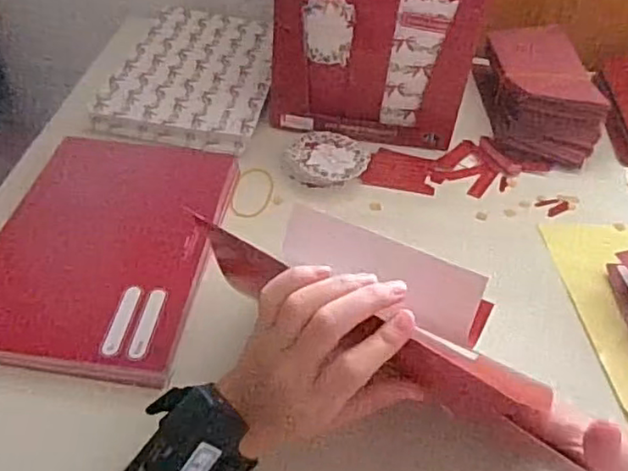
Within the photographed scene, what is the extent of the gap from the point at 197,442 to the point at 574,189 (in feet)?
1.684

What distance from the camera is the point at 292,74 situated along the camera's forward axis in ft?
2.164

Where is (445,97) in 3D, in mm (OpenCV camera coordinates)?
(137, -144, 659)

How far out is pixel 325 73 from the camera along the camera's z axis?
65.6cm

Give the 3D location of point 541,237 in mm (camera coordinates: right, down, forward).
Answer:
(219, 2, 607)

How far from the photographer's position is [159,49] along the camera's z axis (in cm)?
76.8

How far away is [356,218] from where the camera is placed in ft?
1.981

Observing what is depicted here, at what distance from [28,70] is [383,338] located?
2.886 feet

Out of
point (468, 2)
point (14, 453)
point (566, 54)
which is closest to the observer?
point (14, 453)

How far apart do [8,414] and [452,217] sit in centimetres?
41.5

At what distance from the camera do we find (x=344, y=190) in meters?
0.633

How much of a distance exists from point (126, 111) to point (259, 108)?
0.142 meters

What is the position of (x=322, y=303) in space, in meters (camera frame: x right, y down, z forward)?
(0.004, 0.033, 0.305)

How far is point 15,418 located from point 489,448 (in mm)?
318

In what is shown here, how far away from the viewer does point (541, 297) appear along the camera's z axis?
1.818 ft

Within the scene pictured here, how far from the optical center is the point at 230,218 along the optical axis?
0.593m

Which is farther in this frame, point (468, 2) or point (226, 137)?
point (226, 137)

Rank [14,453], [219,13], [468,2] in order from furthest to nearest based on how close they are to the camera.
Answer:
[219,13] → [468,2] → [14,453]

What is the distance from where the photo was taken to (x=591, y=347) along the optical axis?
51.4cm

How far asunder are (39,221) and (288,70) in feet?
0.938

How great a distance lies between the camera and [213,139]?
0.663 meters

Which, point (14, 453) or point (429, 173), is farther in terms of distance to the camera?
point (429, 173)
